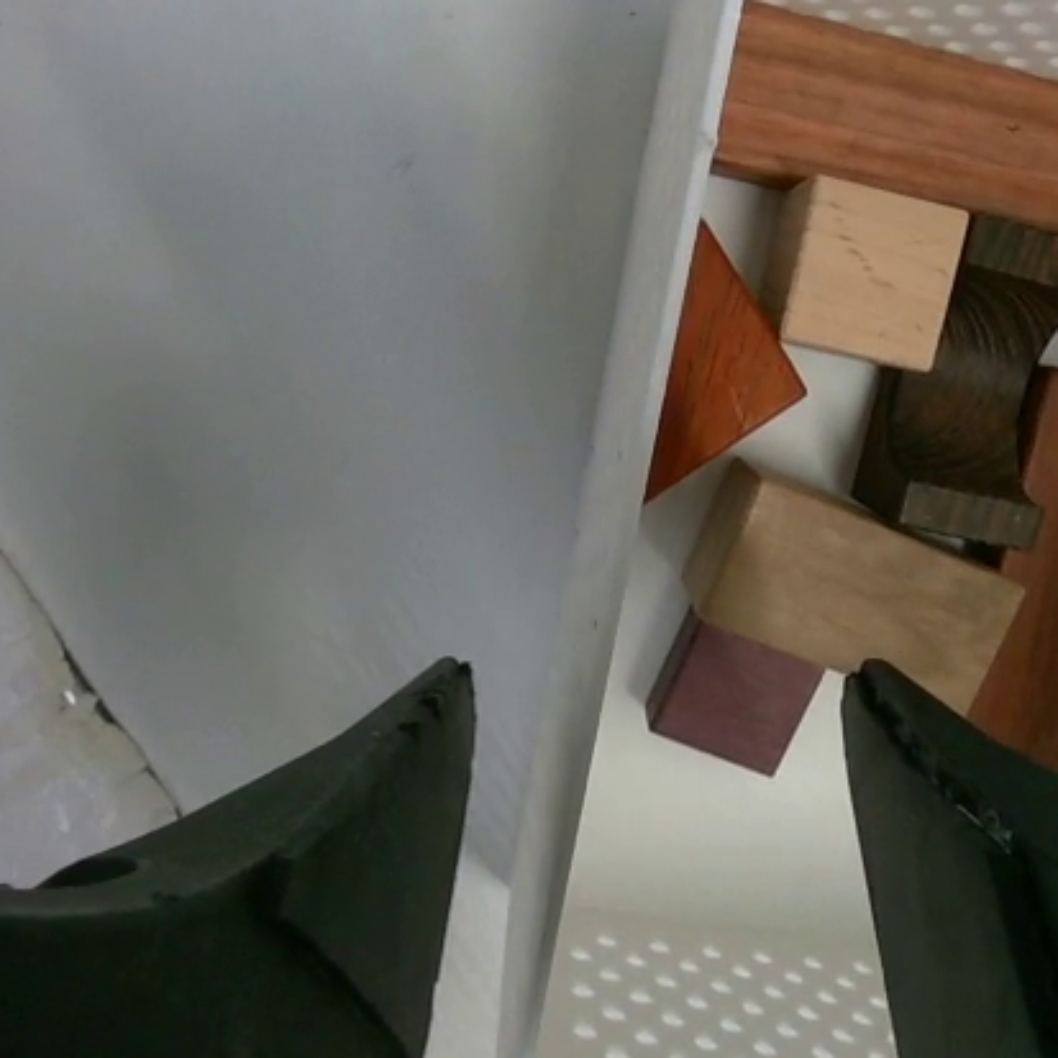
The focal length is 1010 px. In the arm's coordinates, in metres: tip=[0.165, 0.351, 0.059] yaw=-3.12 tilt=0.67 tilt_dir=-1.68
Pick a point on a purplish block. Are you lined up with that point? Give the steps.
Purplish block: at (736, 680)
Spot straight below the gripper: (625, 570)
Offset right in the image ~ 0.022 m
Offset up in the image ~ -0.019 m
Image right, in the arm's axes = (cos(yaw), sin(yaw)) = (cos(-3.12), sin(-3.12)) = (-1.000, -0.022)
Image up, in the arm's axes = (-sin(yaw), cos(yaw)) = (0.022, -1.000)
Move = offset right * image right + offset up * image up = 0.022 * (-1.000, -0.022) + (-0.019) * (0.022, -1.000) = (-0.022, 0.019) m
Target = tip + move = (0.165, 0.351) + (-0.022, 0.019) = (0.143, 0.370) m
Distance to move = sqrt((-0.022)**2 + 0.019**2) = 0.029 m
Lined up (within 0.02 m)? 0.029 >= 0.02, so no
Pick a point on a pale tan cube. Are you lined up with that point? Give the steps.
Pale tan cube: at (864, 270)
Spot straight below the gripper: (625, 570)
Offset right in the image ~ 0.041 m
Offset up in the image ~ 0.061 m
Image right, in the arm's axes = (cos(yaw), sin(yaw)) = (cos(-3.12), sin(-3.12)) = (-1.000, -0.022)
Image up, in the arm's axes = (-sin(yaw), cos(yaw)) = (0.022, -1.000)
Move = offset right * image right + offset up * image up = 0.041 * (-1.000, -0.022) + 0.061 * (0.022, -1.000) = (-0.040, -0.062) m
Target = tip + move = (0.165, 0.351) + (-0.040, -0.062) = (0.125, 0.289) m
Distance to move = sqrt((-0.040)**2 + (-0.062)**2) = 0.074 m
Lined up (within 0.02 m)? 0.074 >= 0.02, so no
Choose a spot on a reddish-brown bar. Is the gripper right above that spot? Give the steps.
Reddish-brown bar: at (928, 121)
Spot straight below the gripper: (625, 570)
Offset right in the image ~ 0.057 m
Offset up in the image ~ 0.089 m
Image right, in the arm's axes = (cos(yaw), sin(yaw)) = (cos(-3.12), sin(-3.12)) = (-1.000, -0.022)
Image up, in the arm's axes = (-sin(yaw), cos(yaw)) = (0.022, -1.000)
Move = offset right * image right + offset up * image up = 0.057 * (-1.000, -0.022) + 0.089 * (0.022, -1.000) = (-0.055, -0.090) m
Target = tip + move = (0.165, 0.351) + (-0.055, -0.090) = (0.110, 0.261) m
Distance to move = sqrt((-0.055)**2 + (-0.090)**2) = 0.105 m
Lined up (within 0.02 m)? 0.105 >= 0.02, so no
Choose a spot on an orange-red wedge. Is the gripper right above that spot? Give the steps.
Orange-red wedge: at (716, 365)
Spot straight below the gripper: (625, 570)
Offset right in the image ~ 0.015 m
Offset up in the image ~ 0.045 m
Image right, in the arm's axes = (cos(yaw), sin(yaw)) = (cos(-3.12), sin(-3.12)) = (-1.000, -0.022)
Image up, in the arm's axes = (-sin(yaw), cos(yaw)) = (0.022, -1.000)
Move = offset right * image right + offset up * image up = 0.015 * (-1.000, -0.022) + 0.045 * (0.022, -1.000) = (-0.014, -0.045) m
Target = tip + move = (0.165, 0.351) + (-0.014, -0.045) = (0.151, 0.306) m
Distance to move = sqrt((-0.014)**2 + (-0.045)**2) = 0.047 m
Lined up (within 0.02 m)? 0.047 >= 0.02, so no
